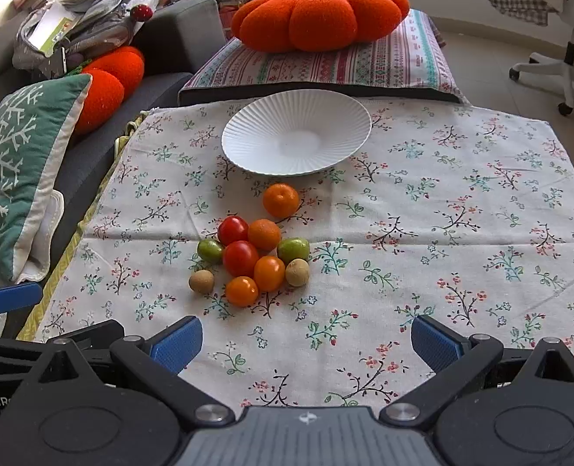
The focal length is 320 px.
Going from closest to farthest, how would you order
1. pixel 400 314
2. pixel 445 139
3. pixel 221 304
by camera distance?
pixel 400 314
pixel 221 304
pixel 445 139

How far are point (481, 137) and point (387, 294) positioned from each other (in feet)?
1.042

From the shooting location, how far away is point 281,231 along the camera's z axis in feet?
1.247

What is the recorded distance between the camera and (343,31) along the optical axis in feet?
1.536

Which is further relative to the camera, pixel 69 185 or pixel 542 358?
pixel 69 185

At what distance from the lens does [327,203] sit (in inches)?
15.22

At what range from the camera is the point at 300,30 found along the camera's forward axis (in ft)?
1.593

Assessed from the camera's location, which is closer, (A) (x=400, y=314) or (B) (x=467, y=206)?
(A) (x=400, y=314)

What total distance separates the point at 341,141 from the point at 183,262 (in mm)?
262

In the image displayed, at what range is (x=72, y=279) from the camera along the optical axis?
0.394 metres

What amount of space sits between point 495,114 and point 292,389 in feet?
1.769

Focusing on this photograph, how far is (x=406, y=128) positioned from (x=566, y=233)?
0.288m

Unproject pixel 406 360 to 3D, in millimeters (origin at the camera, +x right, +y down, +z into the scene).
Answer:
(106, 114, 259)

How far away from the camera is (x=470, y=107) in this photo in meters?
0.469

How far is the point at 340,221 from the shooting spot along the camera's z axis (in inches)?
14.50

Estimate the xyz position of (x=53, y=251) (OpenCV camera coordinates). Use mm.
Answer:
(-401, 29, 447)

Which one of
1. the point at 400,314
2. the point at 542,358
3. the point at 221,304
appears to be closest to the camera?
the point at 542,358

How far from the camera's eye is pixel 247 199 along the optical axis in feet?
1.381

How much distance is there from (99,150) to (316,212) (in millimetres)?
454

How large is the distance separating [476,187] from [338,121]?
22.1cm

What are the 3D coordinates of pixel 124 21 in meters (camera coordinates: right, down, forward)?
(-0.389, -0.496, 0.568)

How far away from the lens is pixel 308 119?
19.22 inches
